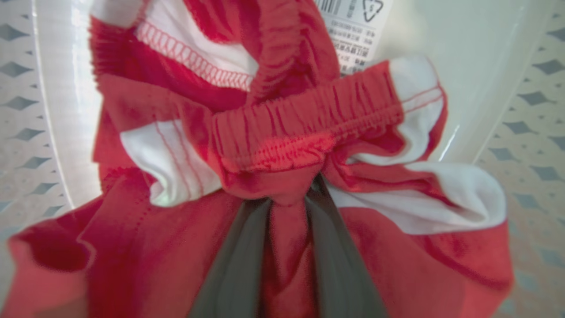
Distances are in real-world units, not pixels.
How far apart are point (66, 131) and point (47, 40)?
3.6cm

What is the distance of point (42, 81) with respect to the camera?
0.249 feet

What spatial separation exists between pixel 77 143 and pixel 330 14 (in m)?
0.12

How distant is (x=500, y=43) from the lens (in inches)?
3.57

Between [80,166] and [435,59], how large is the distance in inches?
6.72

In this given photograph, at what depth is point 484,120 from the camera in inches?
4.02

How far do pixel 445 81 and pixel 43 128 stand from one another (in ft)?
0.57

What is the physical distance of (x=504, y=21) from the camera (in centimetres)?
8.8

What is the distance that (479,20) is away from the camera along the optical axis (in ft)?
0.29

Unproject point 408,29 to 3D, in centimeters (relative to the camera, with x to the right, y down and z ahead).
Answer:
(5.4, -5.3, 9.1)

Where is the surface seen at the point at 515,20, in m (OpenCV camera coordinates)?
(0.102, -0.058, 0.087)

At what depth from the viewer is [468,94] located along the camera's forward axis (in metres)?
0.10

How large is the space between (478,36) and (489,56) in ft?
0.04

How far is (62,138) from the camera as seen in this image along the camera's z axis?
0.09 meters

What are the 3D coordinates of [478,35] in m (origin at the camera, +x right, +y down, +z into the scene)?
(0.086, -0.052, 0.090)

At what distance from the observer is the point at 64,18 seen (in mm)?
74

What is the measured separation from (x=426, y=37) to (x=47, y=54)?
15.2 cm

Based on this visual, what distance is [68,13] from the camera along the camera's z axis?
7.5 centimetres
